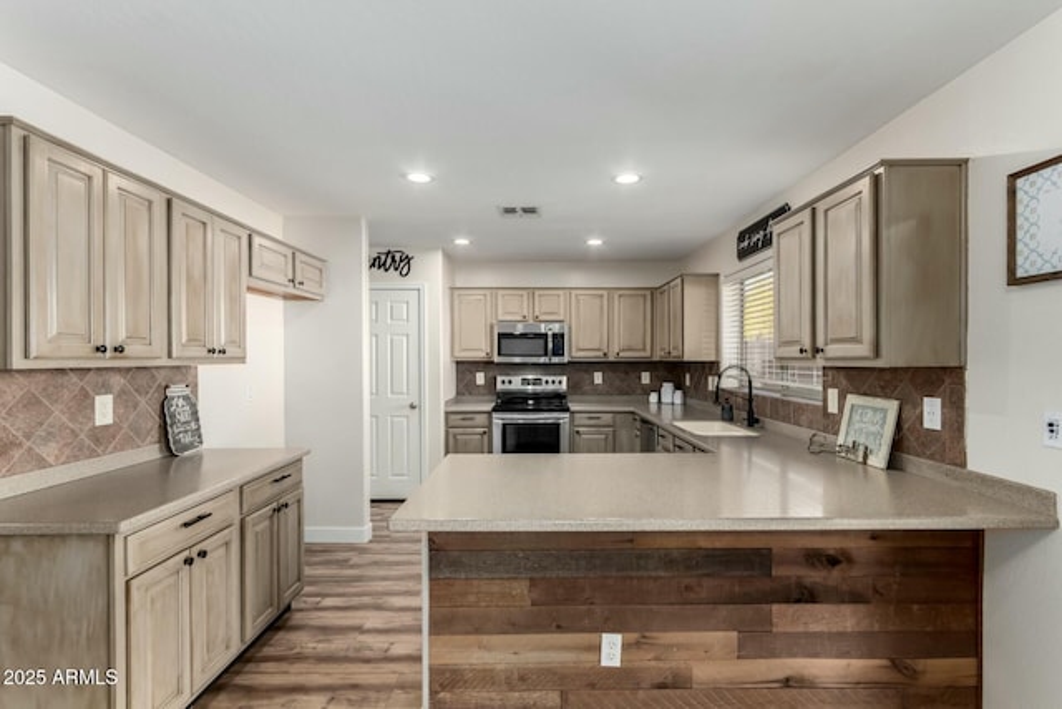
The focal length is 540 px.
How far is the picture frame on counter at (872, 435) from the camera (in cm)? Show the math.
Endpoints: (882, 397), (868, 465)
Real size ≈ 30.6 cm
Apparent size = √((882 - 868)² + (465 - 397)²) = 69 px
Distance = focal length × real size / apparent size = 540 × 30.6 / 69 = 239.5 cm
